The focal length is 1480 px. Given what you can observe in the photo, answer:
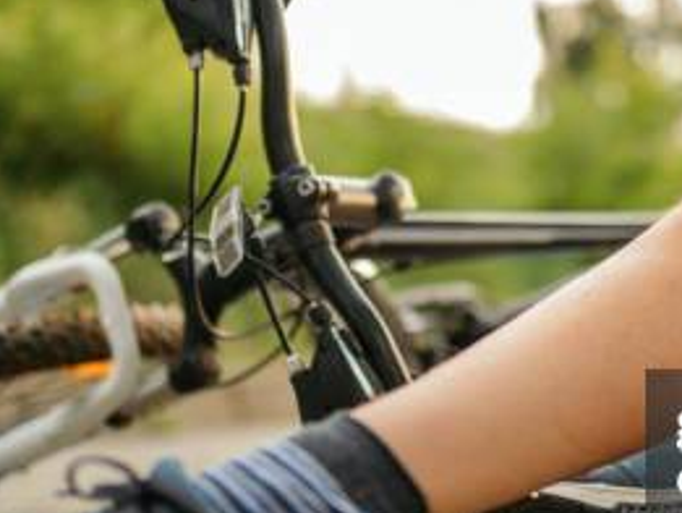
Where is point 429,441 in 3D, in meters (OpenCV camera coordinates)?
(0.09, 0.19, 1.51)

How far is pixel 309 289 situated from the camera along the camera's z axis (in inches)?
92.9

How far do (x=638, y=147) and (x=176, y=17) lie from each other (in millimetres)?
10058

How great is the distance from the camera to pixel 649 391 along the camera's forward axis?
1.58 metres

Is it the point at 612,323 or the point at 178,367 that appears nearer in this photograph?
the point at 612,323

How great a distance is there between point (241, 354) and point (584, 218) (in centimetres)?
375

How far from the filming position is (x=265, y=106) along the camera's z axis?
7.87 ft

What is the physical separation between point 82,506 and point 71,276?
127cm

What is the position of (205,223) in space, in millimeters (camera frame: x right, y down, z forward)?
(-381, -92, 4255)

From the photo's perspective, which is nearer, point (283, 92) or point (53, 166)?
point (283, 92)

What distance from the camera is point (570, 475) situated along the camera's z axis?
1.60 meters

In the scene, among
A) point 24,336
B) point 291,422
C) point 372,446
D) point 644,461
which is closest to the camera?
point 372,446

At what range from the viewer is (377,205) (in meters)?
2.88

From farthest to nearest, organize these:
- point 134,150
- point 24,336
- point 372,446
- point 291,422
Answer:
point 134,150 > point 291,422 > point 24,336 > point 372,446

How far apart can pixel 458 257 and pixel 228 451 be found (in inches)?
72.8

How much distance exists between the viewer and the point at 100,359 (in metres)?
2.97

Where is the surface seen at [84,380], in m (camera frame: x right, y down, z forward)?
(-0.52, 0.26, 3.11)

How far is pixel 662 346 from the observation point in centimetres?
157

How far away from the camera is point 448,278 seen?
8997mm

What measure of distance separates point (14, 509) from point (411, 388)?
2.88 metres

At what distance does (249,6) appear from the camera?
2341mm

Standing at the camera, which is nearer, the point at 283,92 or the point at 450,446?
the point at 450,446

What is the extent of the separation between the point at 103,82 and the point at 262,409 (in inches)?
92.9
